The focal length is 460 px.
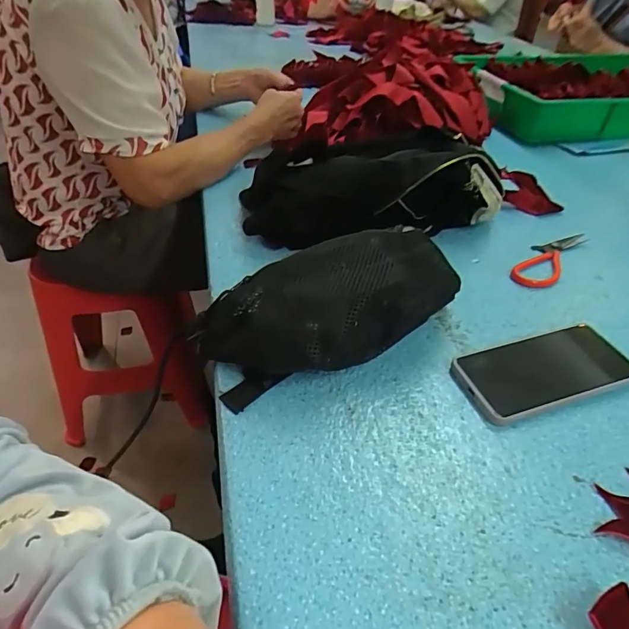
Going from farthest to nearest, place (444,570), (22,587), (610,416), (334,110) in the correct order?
1. (334,110)
2. (610,416)
3. (444,570)
4. (22,587)

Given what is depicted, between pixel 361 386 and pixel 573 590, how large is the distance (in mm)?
209

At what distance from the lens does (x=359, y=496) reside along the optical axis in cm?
34.2

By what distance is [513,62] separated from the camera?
1.019 meters

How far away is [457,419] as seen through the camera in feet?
1.289

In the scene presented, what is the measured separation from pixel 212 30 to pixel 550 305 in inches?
58.42

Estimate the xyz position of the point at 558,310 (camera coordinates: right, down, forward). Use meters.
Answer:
(0.264, -0.004, 0.495)

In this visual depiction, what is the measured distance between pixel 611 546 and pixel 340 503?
18.7 cm

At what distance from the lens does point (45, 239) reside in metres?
0.786

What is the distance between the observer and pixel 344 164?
22.65 inches

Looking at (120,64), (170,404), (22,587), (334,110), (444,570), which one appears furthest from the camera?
(170,404)

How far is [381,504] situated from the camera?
33.7 cm

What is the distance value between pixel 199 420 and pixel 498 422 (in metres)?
0.952

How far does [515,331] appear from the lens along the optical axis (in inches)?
18.53

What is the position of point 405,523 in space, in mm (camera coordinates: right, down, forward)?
(65, 149, 327)

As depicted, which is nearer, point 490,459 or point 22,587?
point 22,587

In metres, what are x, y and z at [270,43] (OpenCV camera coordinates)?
(-0.141, -0.878, 1.485)

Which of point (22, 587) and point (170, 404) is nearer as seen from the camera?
point (22, 587)

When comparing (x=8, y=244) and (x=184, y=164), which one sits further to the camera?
(x=8, y=244)

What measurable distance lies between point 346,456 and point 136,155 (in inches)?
19.18

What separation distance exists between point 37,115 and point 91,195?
135mm

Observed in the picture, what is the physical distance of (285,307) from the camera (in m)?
0.386

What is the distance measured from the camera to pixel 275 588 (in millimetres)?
292
